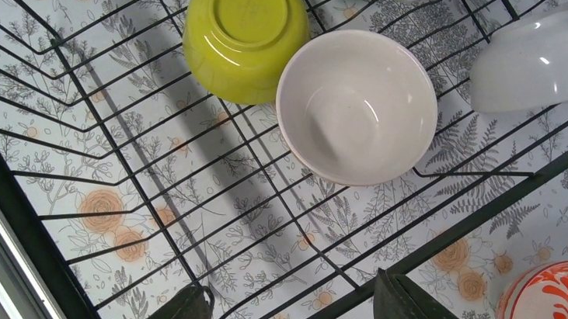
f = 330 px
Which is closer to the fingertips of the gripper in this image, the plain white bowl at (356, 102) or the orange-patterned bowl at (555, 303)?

The plain white bowl.

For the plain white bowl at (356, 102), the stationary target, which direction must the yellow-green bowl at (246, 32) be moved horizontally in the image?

Right.

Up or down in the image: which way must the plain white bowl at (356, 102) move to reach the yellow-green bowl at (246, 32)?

Up.

